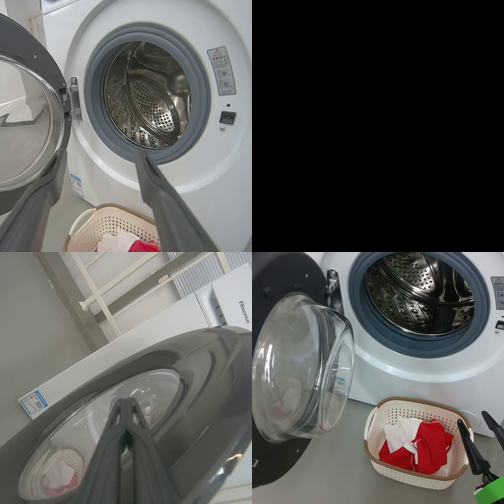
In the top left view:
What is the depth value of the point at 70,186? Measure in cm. 80.6 centimetres
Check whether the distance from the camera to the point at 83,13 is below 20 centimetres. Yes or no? No
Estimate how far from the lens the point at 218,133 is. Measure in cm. 36.2 centimetres
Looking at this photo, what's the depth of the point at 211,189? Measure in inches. 15.2 inches
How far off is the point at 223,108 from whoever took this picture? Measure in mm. 343 millimetres
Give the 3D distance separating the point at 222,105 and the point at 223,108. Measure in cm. 0.6 centimetres
